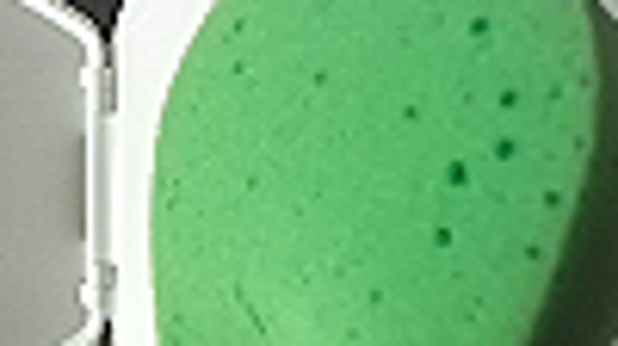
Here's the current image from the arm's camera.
**Give me the range from the camera to the point at 9,145.
[A] 9.1 in
[B] 17.8 in
[C] 68.8 in
[D] 35.0 in**
B

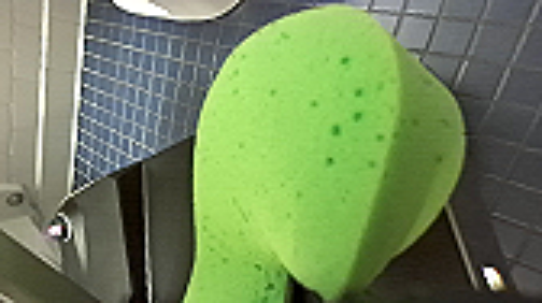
**Give me the range from the camera to the point at 191,43.
[A] 26.6 in
[B] 50.2 in
[C] 94.8 in
[D] 179.0 in**
A

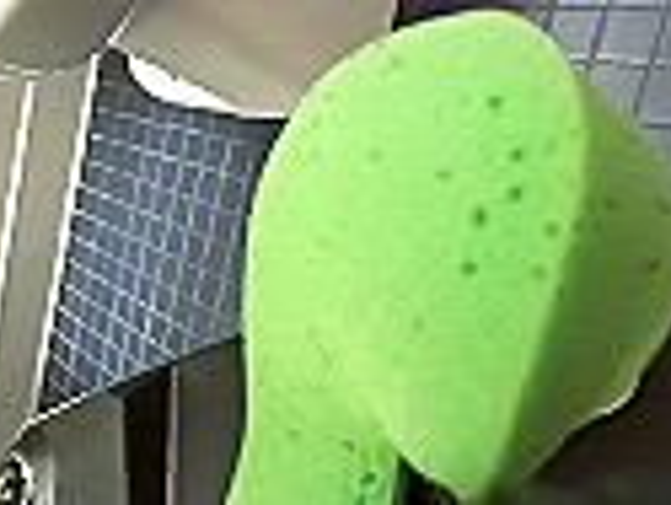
**Give me the range from the camera to the point at 131,276.
[A] 20.1 in
[B] 34.3 in**
B

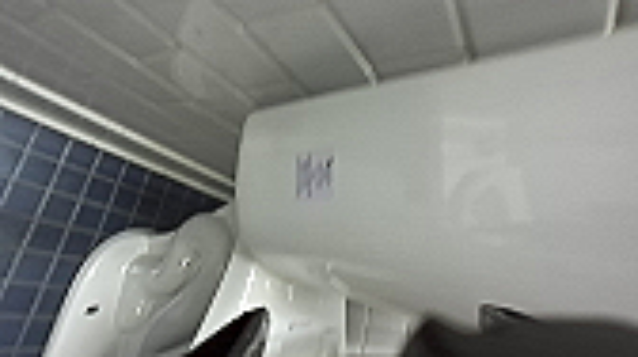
**Give me the range from the camera to the point at 161,195.
[A] 48.0 in
[B] 13.1 in
[C] 31.2 in
[D] 20.2 in**
C

